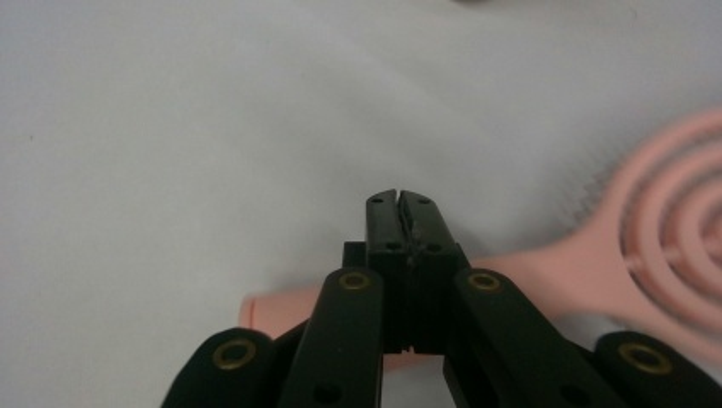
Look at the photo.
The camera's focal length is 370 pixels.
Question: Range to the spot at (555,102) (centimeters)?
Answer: 14.9 cm

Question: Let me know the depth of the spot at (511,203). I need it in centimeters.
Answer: 13.6 cm

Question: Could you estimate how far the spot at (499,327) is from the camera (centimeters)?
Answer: 6.1 cm

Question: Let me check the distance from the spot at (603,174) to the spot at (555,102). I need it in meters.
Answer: 0.034 m

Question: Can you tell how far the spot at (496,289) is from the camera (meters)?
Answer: 0.072 m

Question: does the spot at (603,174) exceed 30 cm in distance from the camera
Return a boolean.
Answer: false

